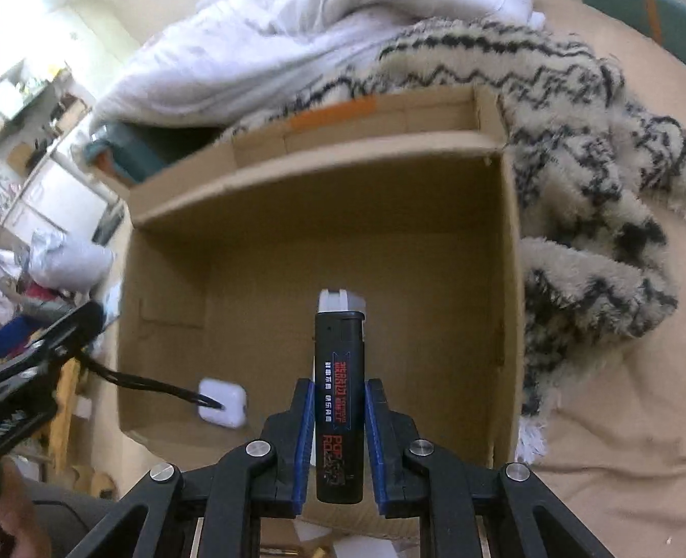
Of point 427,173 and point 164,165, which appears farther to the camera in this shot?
point 164,165

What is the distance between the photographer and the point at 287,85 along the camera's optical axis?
17.99 inches

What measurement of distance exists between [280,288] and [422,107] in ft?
0.743

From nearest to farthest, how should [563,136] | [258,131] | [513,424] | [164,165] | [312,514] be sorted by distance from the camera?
1. [513,424]
2. [312,514]
3. [563,136]
4. [258,131]
5. [164,165]

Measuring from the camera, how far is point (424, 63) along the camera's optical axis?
0.291m

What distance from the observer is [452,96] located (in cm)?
25.9

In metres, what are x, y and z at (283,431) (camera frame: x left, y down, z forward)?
(0.018, 0.045, 0.084)

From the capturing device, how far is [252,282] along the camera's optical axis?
0.292m

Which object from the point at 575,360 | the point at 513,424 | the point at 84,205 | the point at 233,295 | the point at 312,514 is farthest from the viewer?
the point at 84,205

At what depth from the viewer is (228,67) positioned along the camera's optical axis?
16.30 inches

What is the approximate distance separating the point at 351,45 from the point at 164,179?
16.04 inches

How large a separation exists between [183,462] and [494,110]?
279 mm

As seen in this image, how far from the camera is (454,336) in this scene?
212 millimetres

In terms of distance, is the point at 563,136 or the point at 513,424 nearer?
the point at 513,424

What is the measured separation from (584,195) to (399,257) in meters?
0.152

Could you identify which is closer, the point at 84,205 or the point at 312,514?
the point at 312,514

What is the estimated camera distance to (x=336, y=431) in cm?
10.4

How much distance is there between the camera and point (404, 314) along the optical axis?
0.756 ft

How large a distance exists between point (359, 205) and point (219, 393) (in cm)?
20.6

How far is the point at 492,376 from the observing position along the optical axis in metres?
0.192

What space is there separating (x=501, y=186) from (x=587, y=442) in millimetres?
189

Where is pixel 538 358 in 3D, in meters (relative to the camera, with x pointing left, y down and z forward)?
(-0.138, 0.052, 0.186)

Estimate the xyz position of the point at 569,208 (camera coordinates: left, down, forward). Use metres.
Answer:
(-0.161, -0.055, 0.180)
